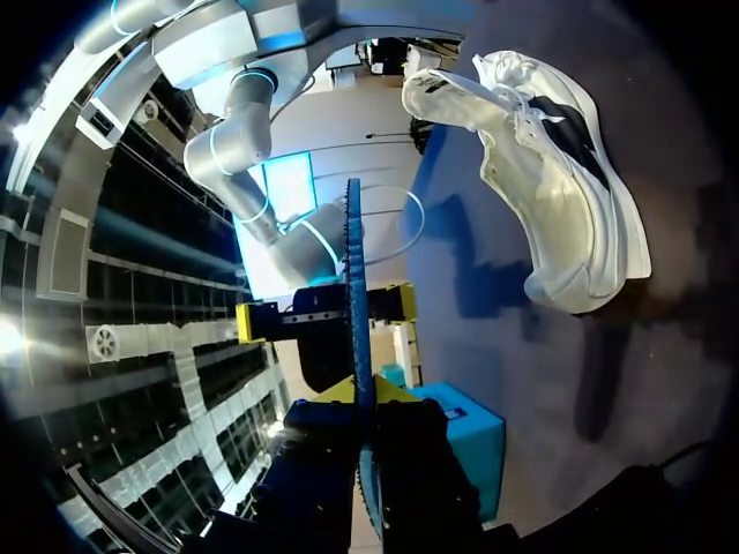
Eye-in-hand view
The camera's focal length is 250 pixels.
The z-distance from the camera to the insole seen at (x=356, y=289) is 10 cm.
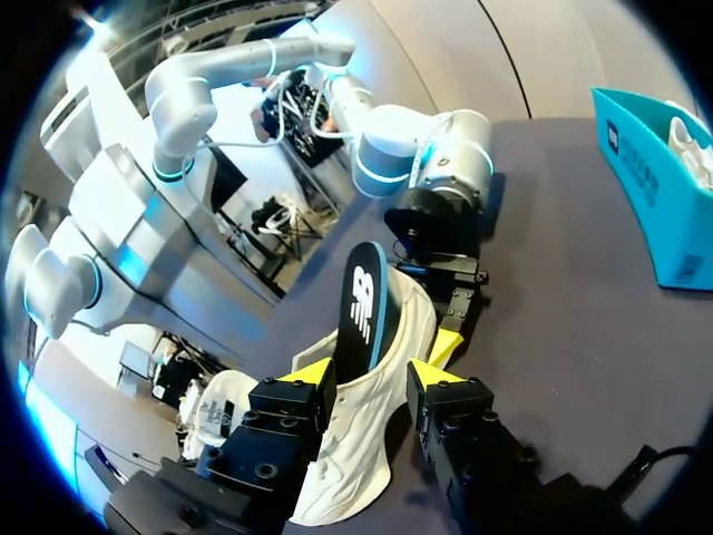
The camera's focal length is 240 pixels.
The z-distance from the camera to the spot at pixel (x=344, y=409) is 14 cm.
